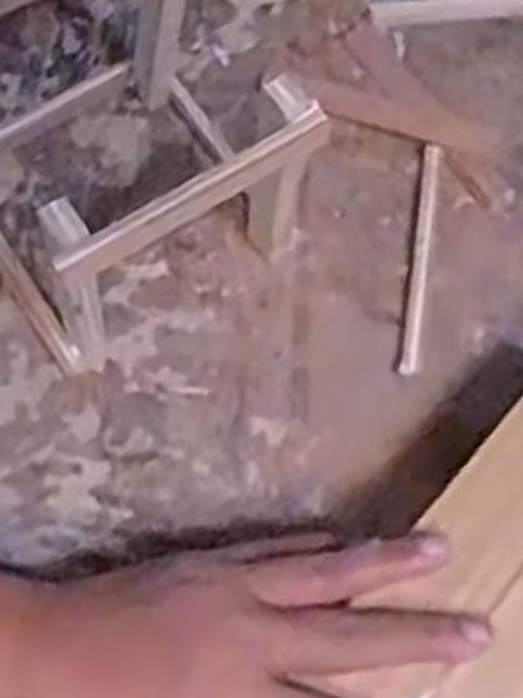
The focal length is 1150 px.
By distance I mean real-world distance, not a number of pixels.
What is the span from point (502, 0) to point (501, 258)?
0.148 m

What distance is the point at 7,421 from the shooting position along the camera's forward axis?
506 millimetres

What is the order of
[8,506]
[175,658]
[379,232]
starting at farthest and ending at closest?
[379,232]
[8,506]
[175,658]

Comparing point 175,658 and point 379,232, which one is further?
point 379,232

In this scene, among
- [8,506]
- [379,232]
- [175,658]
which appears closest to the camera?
[175,658]

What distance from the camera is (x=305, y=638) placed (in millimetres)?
417

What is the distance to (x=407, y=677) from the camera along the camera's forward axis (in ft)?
1.401

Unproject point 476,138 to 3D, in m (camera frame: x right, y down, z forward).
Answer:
(0.104, -0.102, 0.565)

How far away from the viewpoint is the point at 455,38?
587mm

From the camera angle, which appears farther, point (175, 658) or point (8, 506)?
point (8, 506)

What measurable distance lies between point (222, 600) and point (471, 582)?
9.2 centimetres

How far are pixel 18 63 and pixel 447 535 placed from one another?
311 millimetres

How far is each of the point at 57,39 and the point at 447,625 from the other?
339 millimetres

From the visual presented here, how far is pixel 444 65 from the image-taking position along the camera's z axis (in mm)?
580

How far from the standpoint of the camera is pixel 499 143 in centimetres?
56.5

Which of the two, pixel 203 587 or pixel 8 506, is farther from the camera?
pixel 8 506

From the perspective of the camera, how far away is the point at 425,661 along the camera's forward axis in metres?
0.423

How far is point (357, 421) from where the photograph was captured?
516 millimetres

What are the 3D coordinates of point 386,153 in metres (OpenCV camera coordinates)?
(0.060, -0.095, 0.560)

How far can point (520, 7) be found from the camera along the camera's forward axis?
595mm

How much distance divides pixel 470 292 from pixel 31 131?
221 mm

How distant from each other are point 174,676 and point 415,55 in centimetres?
32.9

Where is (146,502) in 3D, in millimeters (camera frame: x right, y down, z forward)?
(-49, 64, 497)
